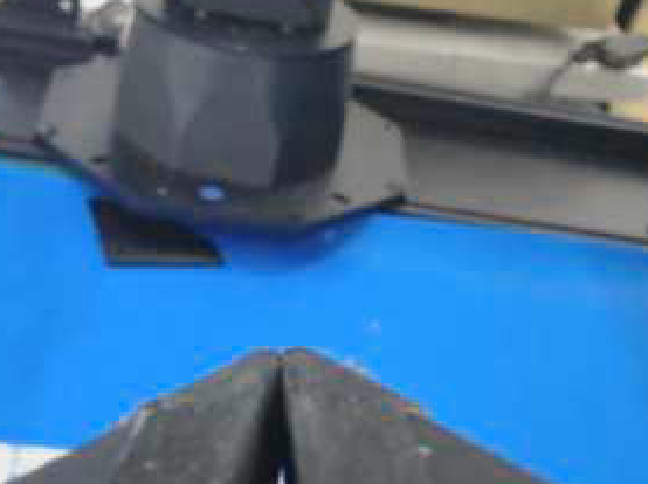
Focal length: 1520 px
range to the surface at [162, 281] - 69.8 cm.
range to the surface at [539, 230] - 83.9 cm.
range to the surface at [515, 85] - 116.5 cm.
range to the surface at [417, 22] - 119.8 cm.
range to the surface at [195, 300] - 69.1 cm.
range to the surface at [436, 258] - 77.4 cm.
